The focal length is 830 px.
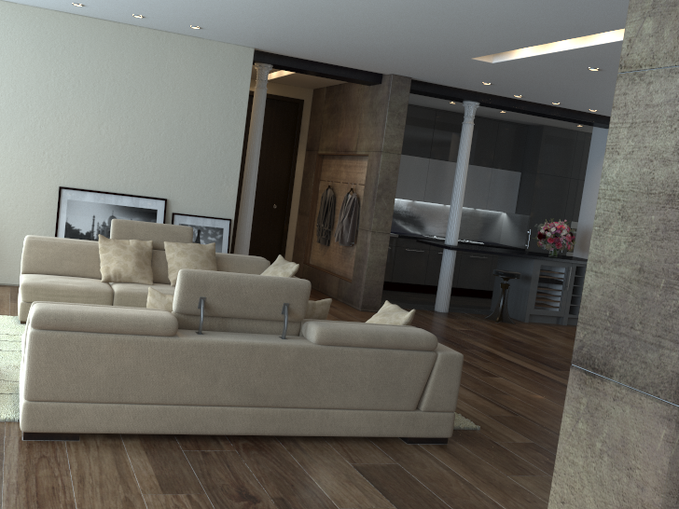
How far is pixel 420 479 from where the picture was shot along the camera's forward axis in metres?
4.48

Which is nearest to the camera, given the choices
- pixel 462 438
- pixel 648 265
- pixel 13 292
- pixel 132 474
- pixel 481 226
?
pixel 648 265

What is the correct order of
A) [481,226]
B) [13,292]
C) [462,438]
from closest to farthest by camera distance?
[462,438], [13,292], [481,226]

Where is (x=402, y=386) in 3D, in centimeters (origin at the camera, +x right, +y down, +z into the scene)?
(38, 80, 501)

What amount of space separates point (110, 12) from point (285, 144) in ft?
15.8

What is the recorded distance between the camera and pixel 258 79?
33.4 ft

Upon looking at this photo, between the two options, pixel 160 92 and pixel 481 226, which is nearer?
pixel 160 92

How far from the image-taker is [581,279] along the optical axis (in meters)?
11.8

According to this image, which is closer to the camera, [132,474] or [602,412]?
[602,412]

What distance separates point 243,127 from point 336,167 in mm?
2610

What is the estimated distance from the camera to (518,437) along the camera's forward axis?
558 centimetres

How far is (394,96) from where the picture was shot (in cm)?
1035

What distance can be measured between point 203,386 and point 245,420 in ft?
1.07

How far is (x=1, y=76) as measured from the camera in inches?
342

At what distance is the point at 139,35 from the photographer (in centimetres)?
916

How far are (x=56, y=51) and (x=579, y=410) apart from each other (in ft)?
25.2

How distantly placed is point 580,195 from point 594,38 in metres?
7.44

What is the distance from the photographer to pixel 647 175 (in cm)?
263

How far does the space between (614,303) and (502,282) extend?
955cm

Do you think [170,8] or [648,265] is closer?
[648,265]

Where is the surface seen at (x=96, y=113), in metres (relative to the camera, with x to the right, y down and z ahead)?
(-2.68, -1.56, 9.09)

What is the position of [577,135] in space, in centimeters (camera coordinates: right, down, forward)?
(403, -201, 1412)

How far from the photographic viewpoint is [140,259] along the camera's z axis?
25.3ft
